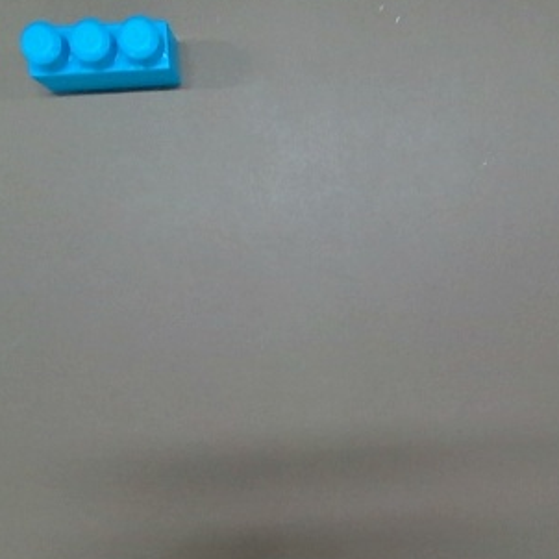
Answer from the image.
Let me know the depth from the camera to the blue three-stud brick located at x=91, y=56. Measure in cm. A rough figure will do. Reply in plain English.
Measured from the camera, the blue three-stud brick located at x=91, y=56 is 46 cm away.

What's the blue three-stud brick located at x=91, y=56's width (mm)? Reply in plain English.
Side to side, the width of the blue three-stud brick located at x=91, y=56 is about 47 mm.

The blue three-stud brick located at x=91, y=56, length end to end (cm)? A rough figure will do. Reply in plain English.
The estimate for the length of the blue three-stud brick located at x=91, y=56 is 10 cm.

